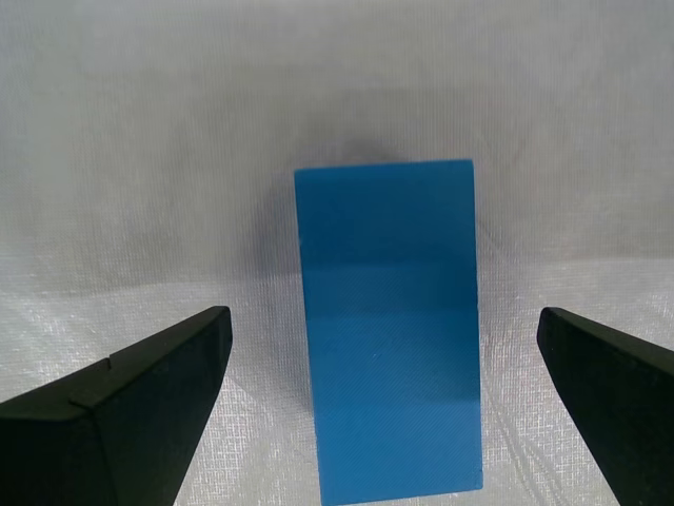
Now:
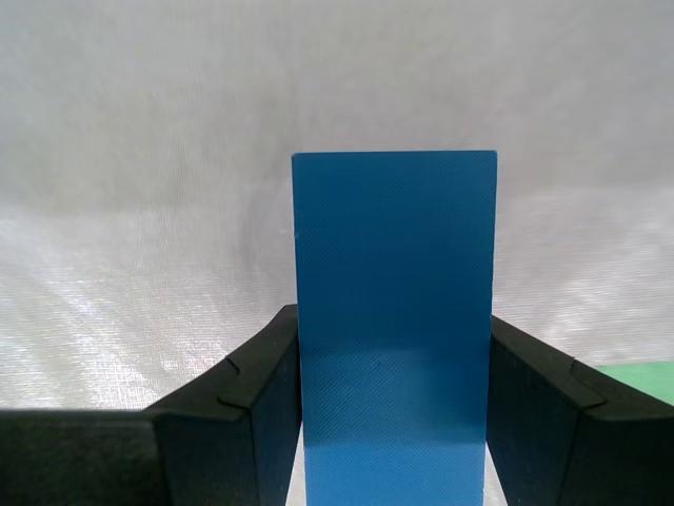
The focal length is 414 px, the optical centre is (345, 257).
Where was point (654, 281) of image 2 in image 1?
out of view
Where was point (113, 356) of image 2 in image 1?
hidden
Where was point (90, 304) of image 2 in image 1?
[57, 321]
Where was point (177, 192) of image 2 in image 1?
[174, 179]
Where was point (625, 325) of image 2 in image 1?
out of view
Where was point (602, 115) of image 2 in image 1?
out of view
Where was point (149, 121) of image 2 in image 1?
[139, 89]
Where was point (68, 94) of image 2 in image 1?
[34, 51]
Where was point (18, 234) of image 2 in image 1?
out of view
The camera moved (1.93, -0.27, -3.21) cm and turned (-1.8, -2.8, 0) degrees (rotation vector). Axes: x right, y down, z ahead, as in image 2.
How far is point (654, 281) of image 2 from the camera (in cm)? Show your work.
Match in image 1: out of view, so can't triangulate
Depth ~ 16.8 cm
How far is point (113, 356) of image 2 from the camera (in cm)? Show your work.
Match in image 1: hidden, so can't triangulate
Depth ~ 17.2 cm
